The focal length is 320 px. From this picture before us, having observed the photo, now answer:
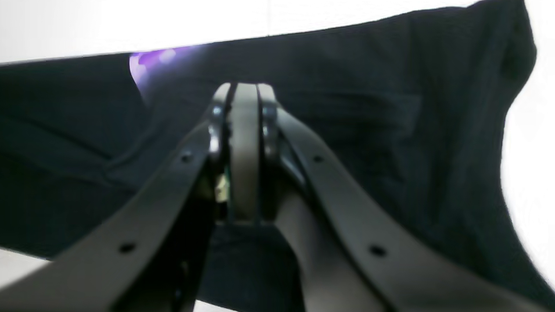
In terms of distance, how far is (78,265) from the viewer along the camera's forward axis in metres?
0.052

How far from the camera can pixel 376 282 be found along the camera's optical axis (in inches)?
2.10

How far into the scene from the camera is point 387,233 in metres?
0.064

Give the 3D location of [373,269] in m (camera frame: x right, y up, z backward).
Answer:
(0.016, -0.019, -0.056)

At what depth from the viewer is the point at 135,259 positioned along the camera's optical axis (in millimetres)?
54

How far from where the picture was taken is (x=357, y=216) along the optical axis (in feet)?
0.224

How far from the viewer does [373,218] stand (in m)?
0.068

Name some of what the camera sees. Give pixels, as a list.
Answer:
- black cloth [401, 101]

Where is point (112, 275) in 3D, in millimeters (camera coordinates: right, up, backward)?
(-27, -19, -50)

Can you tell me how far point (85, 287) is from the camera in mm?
48

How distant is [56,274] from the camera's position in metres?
0.050
